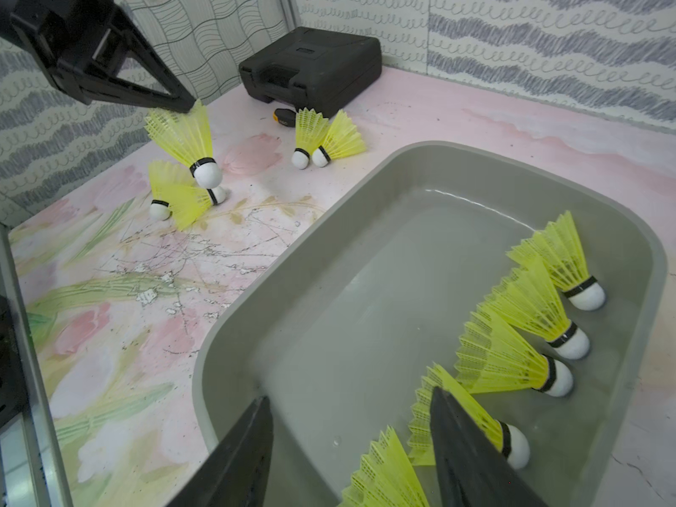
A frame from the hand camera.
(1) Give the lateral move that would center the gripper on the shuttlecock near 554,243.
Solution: 17.6 centimeters to the right.
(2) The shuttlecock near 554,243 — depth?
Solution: 24.6 centimeters.
